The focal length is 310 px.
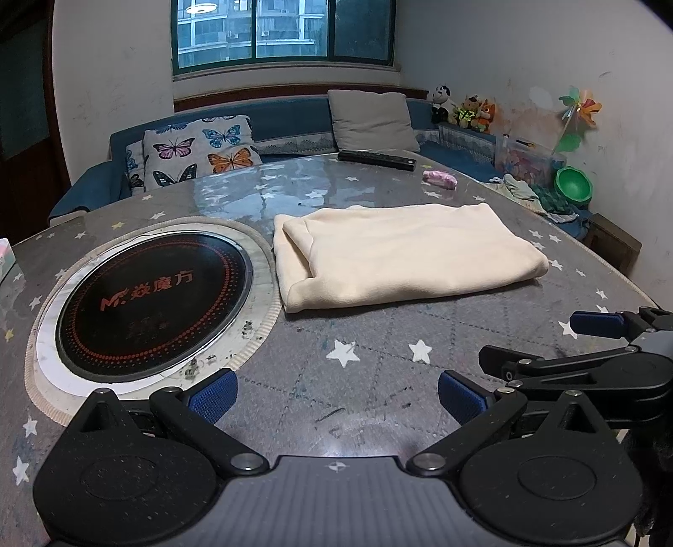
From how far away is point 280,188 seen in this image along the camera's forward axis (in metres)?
0.502

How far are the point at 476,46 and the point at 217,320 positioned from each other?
104.55 inches

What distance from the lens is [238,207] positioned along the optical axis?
0.442 metres

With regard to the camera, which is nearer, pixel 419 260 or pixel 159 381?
pixel 159 381

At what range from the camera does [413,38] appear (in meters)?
2.149

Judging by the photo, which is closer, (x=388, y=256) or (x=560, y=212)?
(x=388, y=256)

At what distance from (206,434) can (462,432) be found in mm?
65

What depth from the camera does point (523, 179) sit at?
1569mm

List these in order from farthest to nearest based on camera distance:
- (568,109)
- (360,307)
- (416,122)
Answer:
(416,122)
(568,109)
(360,307)

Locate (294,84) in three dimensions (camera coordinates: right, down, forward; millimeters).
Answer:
(-336, -1598, 1957)

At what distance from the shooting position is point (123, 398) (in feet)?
0.639

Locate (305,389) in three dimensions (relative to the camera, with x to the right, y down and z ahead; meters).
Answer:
(-0.024, 0.065, 0.213)

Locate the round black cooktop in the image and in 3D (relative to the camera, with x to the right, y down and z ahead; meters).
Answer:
[154, 295], at (-0.197, -0.001, 0.292)

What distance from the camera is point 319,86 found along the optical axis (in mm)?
2032

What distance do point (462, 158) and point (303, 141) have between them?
108.8cm

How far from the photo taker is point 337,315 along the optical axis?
271 mm

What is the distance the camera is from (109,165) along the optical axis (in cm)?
128.2

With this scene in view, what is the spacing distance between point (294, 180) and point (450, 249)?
336 millimetres
